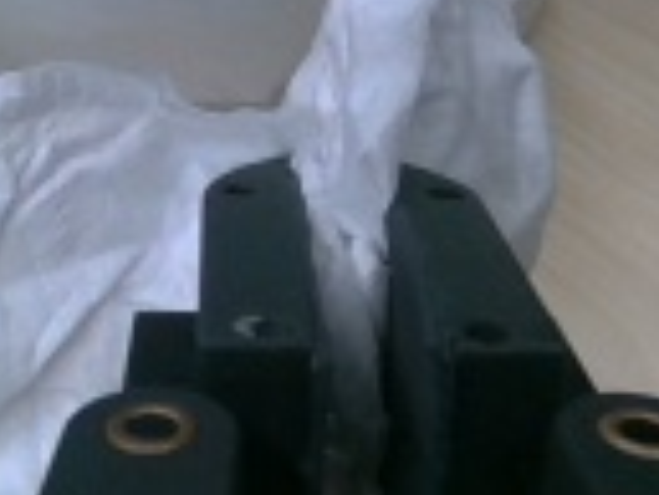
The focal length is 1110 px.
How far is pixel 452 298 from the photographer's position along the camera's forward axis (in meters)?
0.082

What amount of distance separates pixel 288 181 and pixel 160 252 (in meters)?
0.027

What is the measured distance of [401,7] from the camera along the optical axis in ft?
0.379

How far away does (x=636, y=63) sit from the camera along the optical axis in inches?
13.90

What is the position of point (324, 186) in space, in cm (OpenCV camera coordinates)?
(-0.1, -0.6, 11.0)

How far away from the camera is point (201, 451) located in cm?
6.7

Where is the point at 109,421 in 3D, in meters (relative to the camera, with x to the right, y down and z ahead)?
(-0.014, 0.011, 0.069)

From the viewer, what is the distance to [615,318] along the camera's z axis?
0.994 ft

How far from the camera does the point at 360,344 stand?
9.6 cm

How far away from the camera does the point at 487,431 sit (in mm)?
77

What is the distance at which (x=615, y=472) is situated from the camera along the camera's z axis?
0.068 m

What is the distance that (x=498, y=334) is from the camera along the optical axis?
0.079 meters

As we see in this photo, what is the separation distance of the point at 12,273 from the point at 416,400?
5.8 centimetres

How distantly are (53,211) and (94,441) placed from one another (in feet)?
0.200

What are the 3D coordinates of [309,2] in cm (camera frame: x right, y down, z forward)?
(-0.5, -5.4, 24.0)
